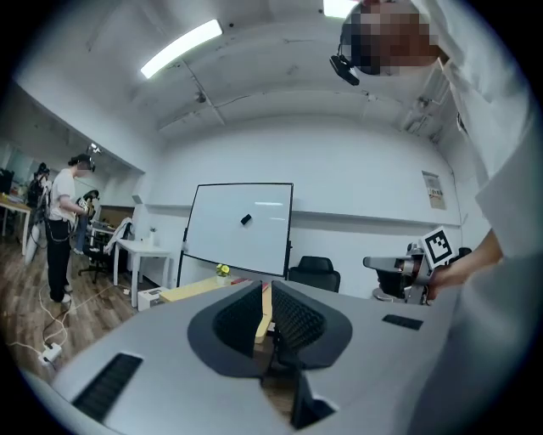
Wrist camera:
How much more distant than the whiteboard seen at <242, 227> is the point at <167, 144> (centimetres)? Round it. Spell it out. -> One hundred twenty centimetres.
